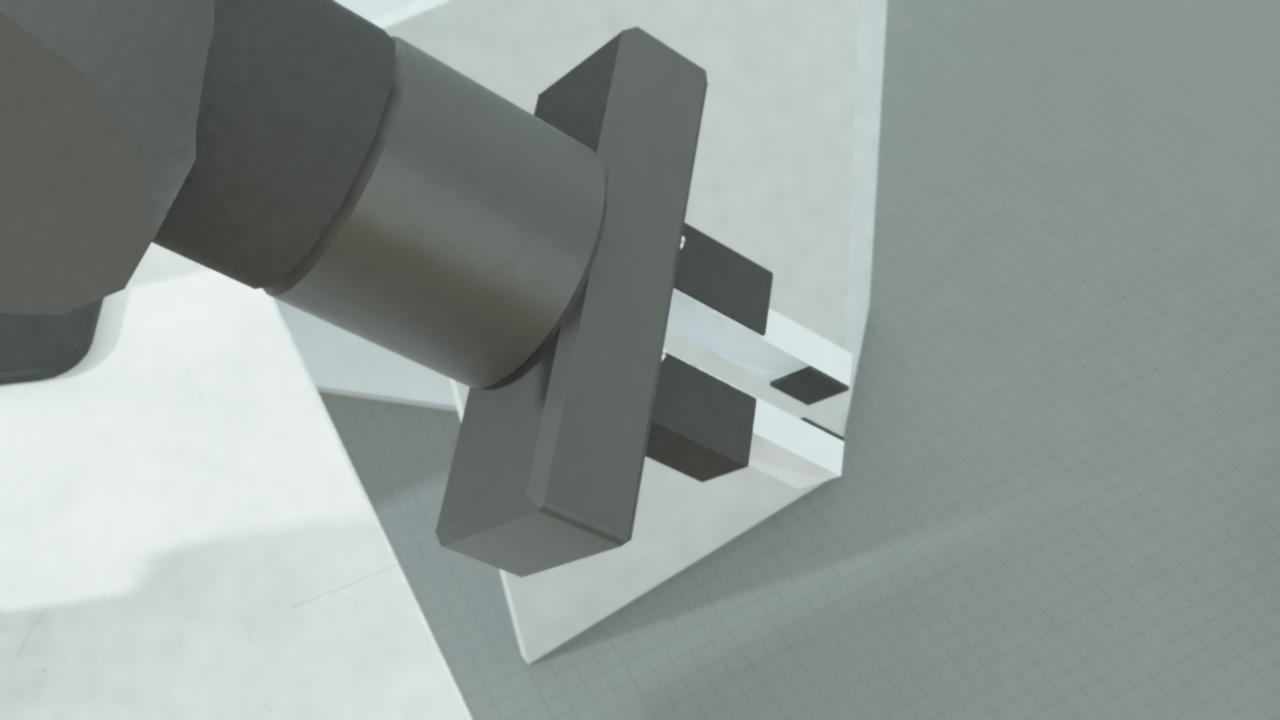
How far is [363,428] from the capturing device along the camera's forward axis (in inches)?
71.64

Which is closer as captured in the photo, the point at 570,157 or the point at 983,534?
the point at 570,157

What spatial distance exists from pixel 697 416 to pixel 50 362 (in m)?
0.547

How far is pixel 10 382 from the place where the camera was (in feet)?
2.642

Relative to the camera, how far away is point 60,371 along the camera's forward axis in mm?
807

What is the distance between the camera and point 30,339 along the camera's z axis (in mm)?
818

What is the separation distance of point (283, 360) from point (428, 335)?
489 mm

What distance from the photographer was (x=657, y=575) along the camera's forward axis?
5.285 ft

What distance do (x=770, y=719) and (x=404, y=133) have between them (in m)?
1.274

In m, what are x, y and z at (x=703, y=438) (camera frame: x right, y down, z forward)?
(0.017, 0.021, 0.380)

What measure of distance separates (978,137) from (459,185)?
1.889 m

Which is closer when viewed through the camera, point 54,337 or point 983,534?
point 54,337

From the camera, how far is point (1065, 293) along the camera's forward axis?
6.186ft

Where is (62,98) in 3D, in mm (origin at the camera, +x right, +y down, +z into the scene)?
(-105, -48, 261)

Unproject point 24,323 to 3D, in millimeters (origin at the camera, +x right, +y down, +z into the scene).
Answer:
(-355, -21, 827)

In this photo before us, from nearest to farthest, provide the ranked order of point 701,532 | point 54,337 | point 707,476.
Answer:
point 707,476
point 54,337
point 701,532

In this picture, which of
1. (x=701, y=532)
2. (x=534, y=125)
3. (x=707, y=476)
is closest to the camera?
(x=534, y=125)

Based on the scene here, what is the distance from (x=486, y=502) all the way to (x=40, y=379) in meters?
0.554

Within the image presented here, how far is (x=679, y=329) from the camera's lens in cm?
40.8

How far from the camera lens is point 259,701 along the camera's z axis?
659 mm

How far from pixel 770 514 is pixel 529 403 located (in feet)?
4.444

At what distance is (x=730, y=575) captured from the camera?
1628 mm

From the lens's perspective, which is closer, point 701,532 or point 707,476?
point 707,476
